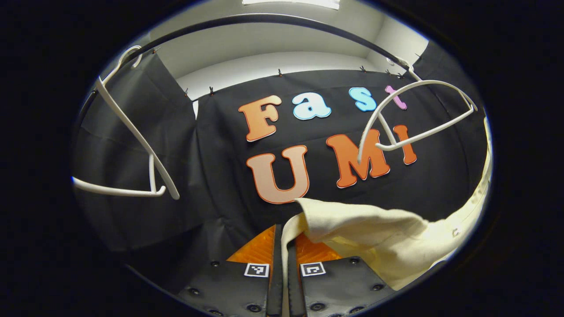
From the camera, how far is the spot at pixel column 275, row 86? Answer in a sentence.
It's about 89.4 centimetres away.
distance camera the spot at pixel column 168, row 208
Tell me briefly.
Close to 46.1 centimetres.
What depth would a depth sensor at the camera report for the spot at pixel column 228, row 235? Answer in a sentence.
The spot at pixel column 228, row 235 sits about 69.9 centimetres away.
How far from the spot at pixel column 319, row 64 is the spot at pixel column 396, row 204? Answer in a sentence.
That's roughly 144.7 centimetres.
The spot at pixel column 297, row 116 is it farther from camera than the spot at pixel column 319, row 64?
no
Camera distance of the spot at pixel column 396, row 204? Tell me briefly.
Around 59.6 centimetres.
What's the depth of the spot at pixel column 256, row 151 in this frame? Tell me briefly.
Around 79.5 centimetres.
